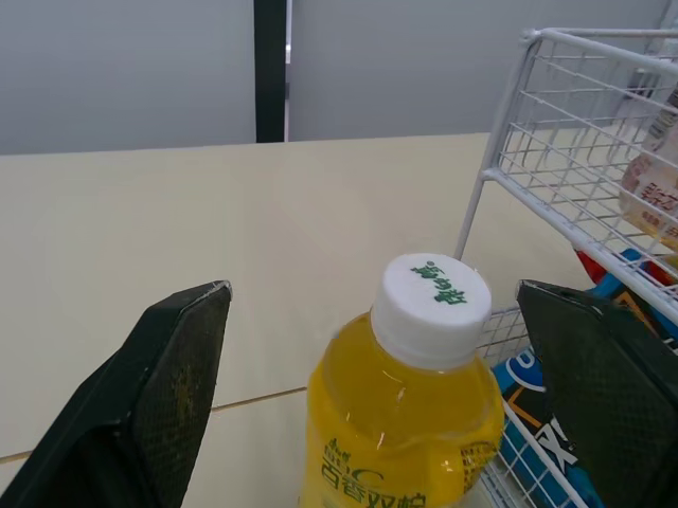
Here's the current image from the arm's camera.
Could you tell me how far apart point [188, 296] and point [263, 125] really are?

25.7 inches

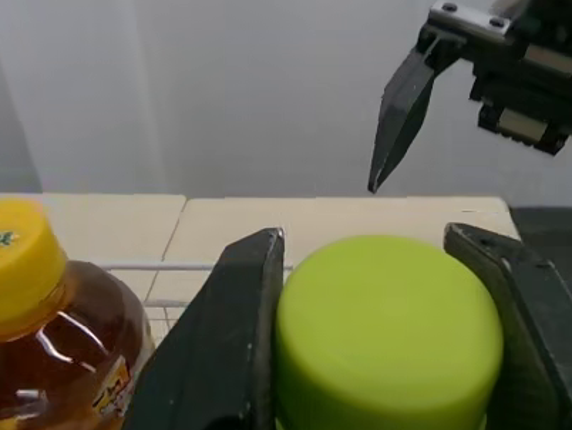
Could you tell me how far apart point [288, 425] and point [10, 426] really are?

4.3 inches

